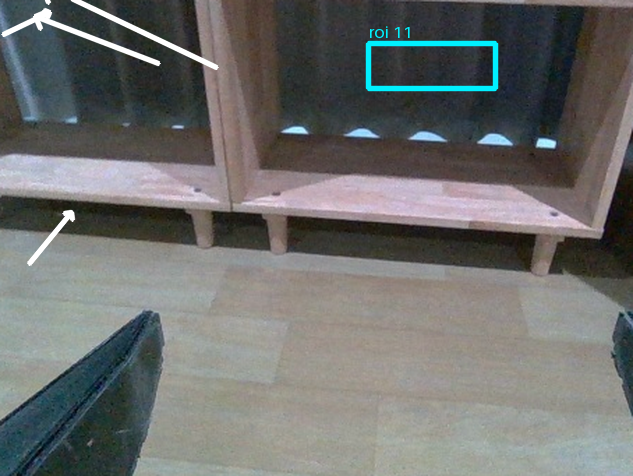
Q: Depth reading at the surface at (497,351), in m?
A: 0.805 m
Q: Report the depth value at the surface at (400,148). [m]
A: 1.100 m
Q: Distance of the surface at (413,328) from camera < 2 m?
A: yes
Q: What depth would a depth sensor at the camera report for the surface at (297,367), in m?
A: 0.794 m
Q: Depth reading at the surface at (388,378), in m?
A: 0.775 m
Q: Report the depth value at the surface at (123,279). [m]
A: 0.951 m
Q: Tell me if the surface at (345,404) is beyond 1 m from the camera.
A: no
